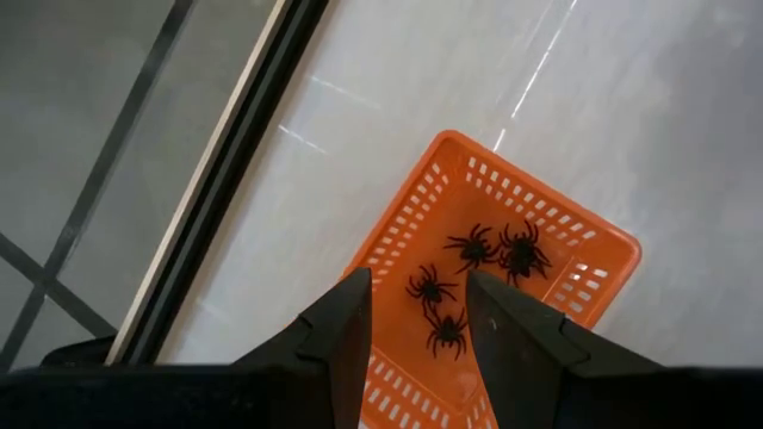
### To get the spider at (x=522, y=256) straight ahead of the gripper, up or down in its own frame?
The gripper should go down.

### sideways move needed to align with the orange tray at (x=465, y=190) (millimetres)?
About 40 millimetres right.

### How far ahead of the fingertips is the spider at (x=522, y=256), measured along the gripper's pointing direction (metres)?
0.115 metres more.

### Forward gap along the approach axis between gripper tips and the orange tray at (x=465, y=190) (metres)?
0.140 metres ahead.

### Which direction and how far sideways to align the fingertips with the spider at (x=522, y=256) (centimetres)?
Just about 7.3 centimetres right.

